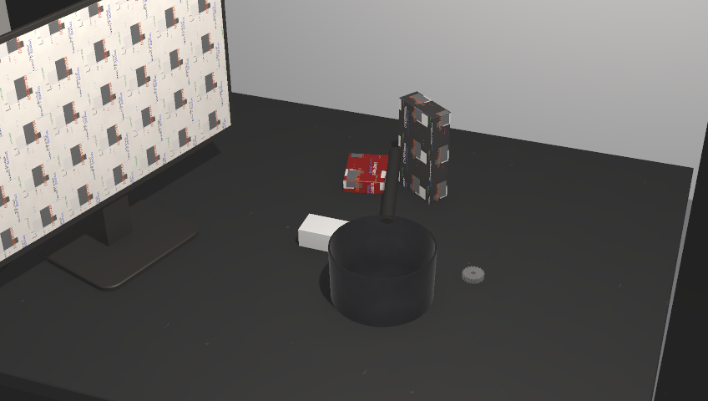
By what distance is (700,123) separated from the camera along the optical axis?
2188mm

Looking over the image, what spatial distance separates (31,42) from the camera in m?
1.60

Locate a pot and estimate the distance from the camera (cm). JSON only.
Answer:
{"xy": [382, 258], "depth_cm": 185.4}

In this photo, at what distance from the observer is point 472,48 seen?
226.7cm

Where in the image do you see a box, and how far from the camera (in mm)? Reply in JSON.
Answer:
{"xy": [366, 174], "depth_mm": 2043}

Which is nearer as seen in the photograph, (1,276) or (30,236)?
(30,236)

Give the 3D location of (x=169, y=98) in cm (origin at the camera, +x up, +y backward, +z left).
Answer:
(17.0, -187.3, 30.9)

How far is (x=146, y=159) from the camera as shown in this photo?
6.160 ft

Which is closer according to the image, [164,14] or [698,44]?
[164,14]

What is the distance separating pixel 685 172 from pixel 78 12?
114.0cm

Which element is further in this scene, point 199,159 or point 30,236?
point 199,159

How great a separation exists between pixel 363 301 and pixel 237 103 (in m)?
0.76

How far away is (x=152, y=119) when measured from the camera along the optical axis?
1.85 metres

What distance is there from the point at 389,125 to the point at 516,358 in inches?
28.16

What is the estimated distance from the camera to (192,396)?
5.258ft

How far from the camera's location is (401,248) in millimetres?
1835

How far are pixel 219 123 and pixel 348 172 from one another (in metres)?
0.25

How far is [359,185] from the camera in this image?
6.658 ft

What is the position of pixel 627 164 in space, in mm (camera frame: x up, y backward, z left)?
(67, -2111, -517)
